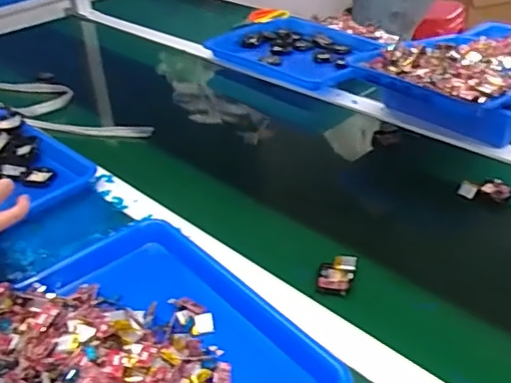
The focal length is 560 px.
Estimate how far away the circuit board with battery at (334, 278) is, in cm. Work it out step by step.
Edges: (317, 275), (355, 275)
True size ≈ 4.3 cm
Size in the image = 355 - 317 = 38 px
Depth = focal length * true size / size in the image = 560 * 4.3 / 38 = 63.4 cm
